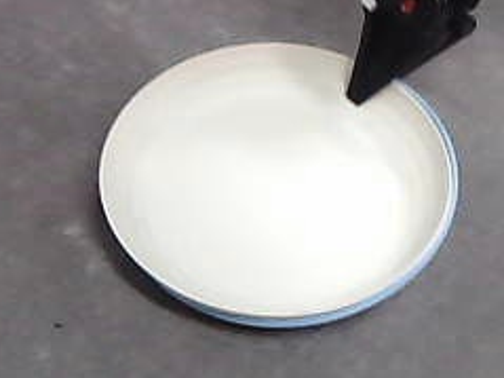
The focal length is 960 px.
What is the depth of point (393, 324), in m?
0.55
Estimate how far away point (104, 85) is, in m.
0.64
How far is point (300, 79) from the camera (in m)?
0.64
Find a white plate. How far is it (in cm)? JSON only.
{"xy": [266, 176], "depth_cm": 59.9}
